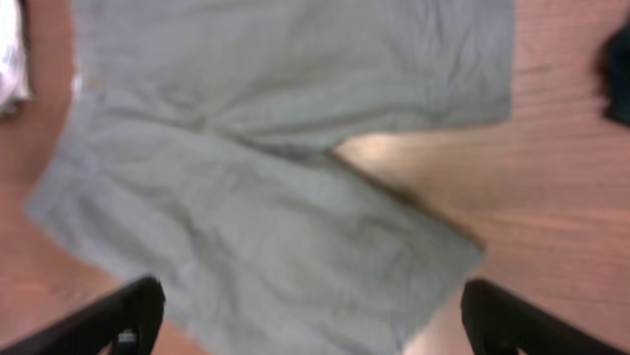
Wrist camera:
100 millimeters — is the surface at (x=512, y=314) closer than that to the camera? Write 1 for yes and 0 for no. 1
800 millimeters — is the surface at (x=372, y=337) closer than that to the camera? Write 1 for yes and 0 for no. 1
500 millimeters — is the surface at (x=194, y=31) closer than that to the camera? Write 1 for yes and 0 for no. 1
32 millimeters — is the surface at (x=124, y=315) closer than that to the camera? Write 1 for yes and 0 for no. 0
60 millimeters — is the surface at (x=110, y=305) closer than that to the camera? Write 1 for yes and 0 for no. 0
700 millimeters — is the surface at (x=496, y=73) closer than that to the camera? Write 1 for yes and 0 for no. 1
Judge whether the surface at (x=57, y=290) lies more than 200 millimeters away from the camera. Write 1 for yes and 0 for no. 1
